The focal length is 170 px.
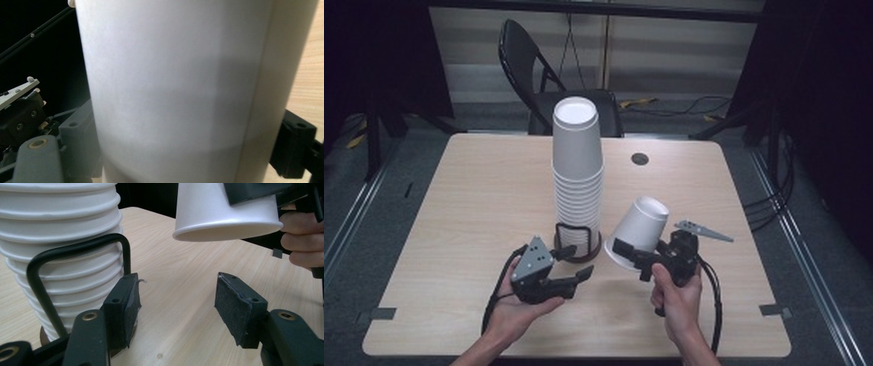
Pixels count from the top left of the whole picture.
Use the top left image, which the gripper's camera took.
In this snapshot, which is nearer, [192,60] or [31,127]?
[192,60]

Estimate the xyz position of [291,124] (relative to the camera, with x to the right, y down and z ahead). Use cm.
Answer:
(5.2, 1.3, 6.6)

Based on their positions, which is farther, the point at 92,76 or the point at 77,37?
the point at 77,37

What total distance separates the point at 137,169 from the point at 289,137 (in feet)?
0.199

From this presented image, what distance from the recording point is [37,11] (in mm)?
1035

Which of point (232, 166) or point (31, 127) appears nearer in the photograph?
point (232, 166)

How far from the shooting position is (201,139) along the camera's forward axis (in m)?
0.051

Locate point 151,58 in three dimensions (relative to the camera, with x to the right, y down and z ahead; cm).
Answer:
(-0.3, -0.9, 4.5)

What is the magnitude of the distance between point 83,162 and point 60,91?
1.234 metres

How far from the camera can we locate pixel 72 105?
45.96 inches

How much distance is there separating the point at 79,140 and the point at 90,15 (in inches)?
1.79

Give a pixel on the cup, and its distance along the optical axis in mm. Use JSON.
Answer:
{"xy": [179, 88], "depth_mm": 46}

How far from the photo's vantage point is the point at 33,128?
0.610 feet

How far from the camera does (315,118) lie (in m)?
0.176

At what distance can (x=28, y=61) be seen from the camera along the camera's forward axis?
1007mm

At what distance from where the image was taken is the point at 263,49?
42 millimetres

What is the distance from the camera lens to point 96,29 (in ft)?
0.158

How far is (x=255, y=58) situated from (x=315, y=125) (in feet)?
0.632
